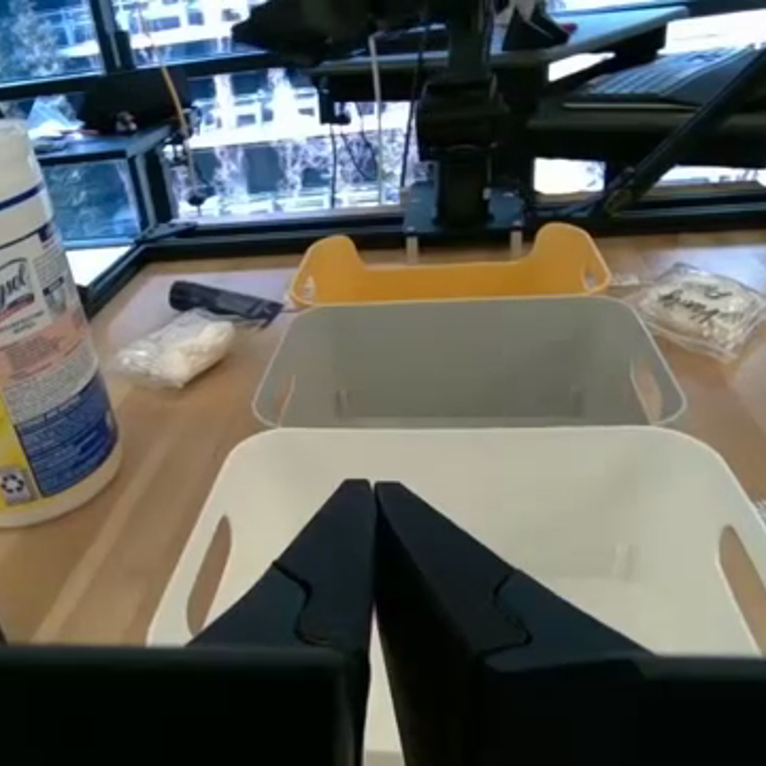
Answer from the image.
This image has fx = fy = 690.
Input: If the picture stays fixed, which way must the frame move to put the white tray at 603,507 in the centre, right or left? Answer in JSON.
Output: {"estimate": "right"}
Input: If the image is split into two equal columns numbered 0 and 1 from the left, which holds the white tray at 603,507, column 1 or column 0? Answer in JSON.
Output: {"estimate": "column 1"}
